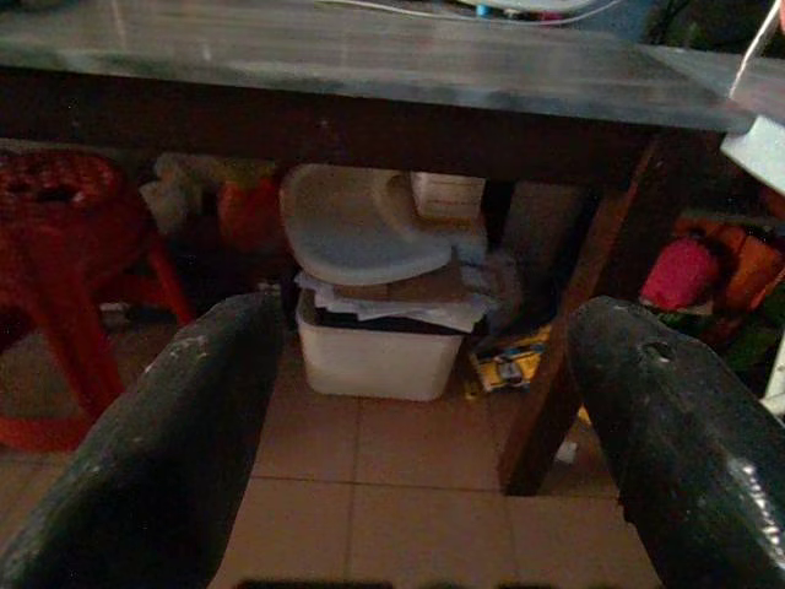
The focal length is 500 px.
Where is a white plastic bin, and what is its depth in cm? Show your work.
Position in the image: (356, 362)
Edges: (301, 337), (447, 380)
Apparent size = sqrt((447 - 301)**2 + (380 - 337)**2) = 152 px
True size ~ 28.8 cm
Depth = focal length * true size / apparent size = 500 * 28.8 / 152 = 94.7 cm
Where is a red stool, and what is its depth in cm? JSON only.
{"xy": [77, 226], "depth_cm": 64.3}
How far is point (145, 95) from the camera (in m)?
0.423
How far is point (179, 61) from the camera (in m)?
0.395
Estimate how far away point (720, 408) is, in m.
0.063
